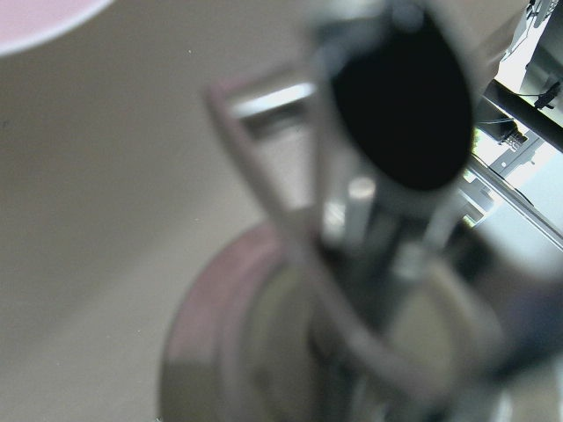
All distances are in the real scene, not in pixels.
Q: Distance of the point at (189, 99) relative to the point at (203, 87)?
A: About 0.5 in.
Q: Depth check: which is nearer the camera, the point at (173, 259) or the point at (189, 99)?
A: The point at (189, 99).
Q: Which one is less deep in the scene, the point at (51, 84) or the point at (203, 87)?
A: The point at (51, 84).
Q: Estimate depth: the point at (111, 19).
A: About 8.0 in.
